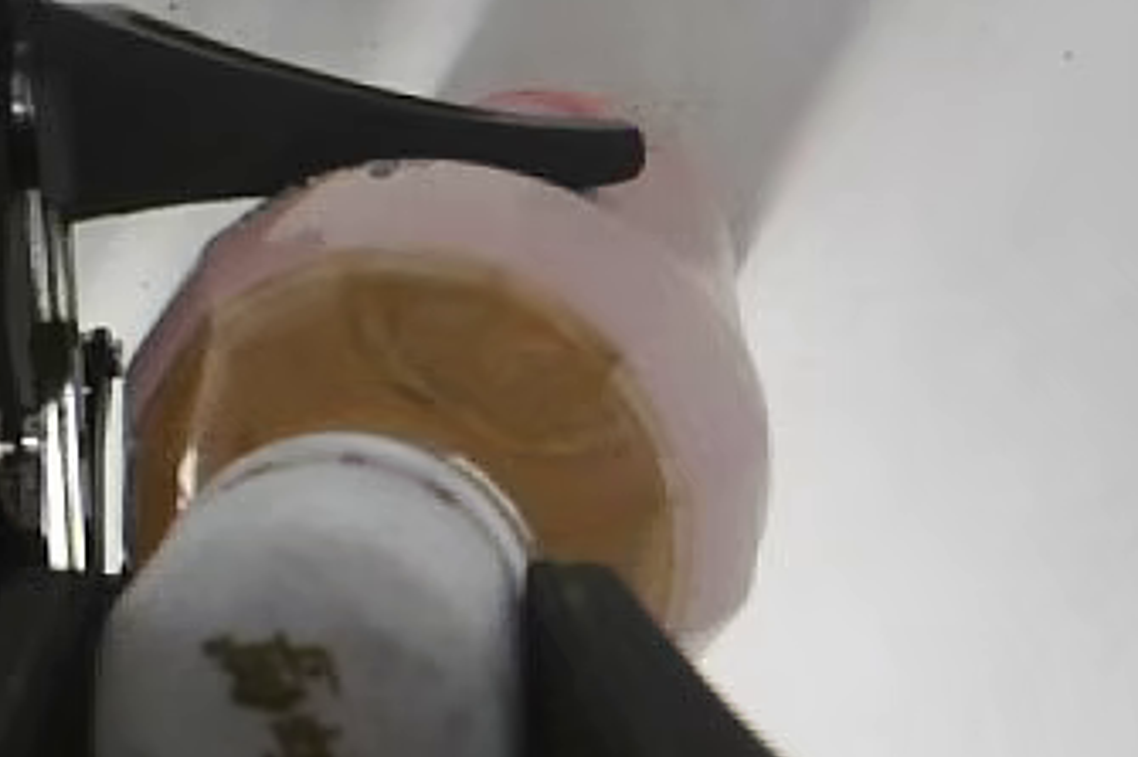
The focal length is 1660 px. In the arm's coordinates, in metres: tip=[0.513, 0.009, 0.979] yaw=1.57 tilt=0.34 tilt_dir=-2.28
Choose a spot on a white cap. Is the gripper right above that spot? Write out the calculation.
White cap: pixel (307, 694)
Where the gripper would land: (317, 691)
Error right in the image ≈ 0.004 m
Error up in the image ≈ 0.007 m
Image right, in the arm's axes = (cos(yaw), sin(yaw)) = (cos(1.57), sin(1.57)) = (0.001, 1.000)
Image up, in the arm's axes = (-sin(yaw), cos(yaw)) = (-1.000, 0.001)
Move = error right × image right + error up × image up = 0.004 × (0.001, 1.000) + 0.007 × (-1.000, 0.001) = (-0.007, 0.004) m
New position = tip + move = (0.513, 0.009) + (-0.007, 0.004) = (0.506, 0.013) m
Length of the move = √((-0.007)² + 0.004²) = 0.008 m
Lined up (within 0.02 m)? 0.008 < 0.02, so yes
